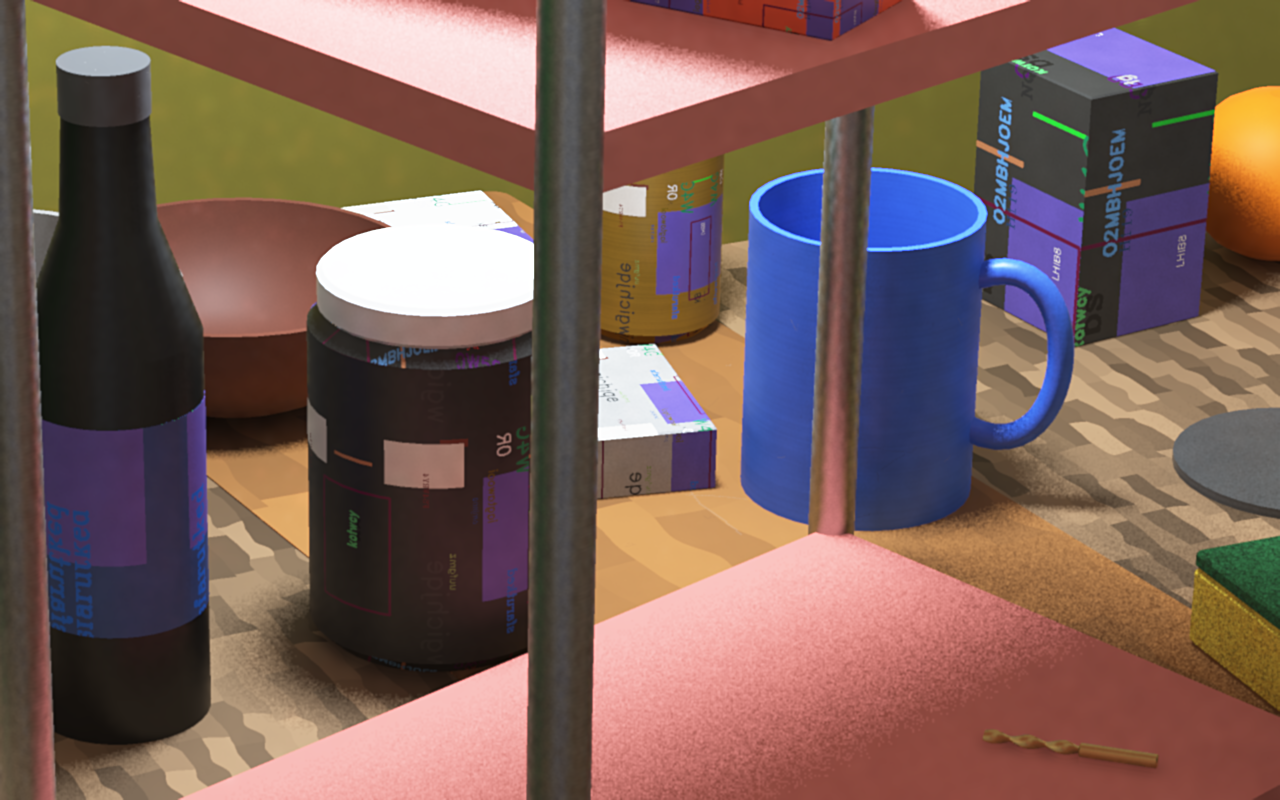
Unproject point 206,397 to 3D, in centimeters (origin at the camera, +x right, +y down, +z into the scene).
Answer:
(-16.8, -0.1, 158.0)

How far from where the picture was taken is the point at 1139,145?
5.529ft

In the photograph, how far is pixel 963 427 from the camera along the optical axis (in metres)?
1.540

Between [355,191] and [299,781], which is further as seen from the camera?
[355,191]

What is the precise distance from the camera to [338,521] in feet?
4.605

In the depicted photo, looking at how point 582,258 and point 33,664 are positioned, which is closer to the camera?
point 582,258

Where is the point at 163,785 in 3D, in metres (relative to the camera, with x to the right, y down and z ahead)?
(-0.157, 0.127, 1.340)

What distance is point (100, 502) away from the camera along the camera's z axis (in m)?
1.329

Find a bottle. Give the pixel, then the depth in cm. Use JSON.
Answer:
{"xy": [120, 426], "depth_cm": 131.9}

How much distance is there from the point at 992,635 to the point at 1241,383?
29.8cm

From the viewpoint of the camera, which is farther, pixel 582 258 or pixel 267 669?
pixel 267 669

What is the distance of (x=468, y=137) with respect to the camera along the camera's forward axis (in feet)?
3.338

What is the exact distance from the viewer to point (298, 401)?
1597 millimetres

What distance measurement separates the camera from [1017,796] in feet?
4.303

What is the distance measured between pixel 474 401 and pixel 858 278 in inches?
6.35

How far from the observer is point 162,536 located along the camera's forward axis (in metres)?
1.341

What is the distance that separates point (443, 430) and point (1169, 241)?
0.452m

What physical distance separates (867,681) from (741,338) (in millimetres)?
345
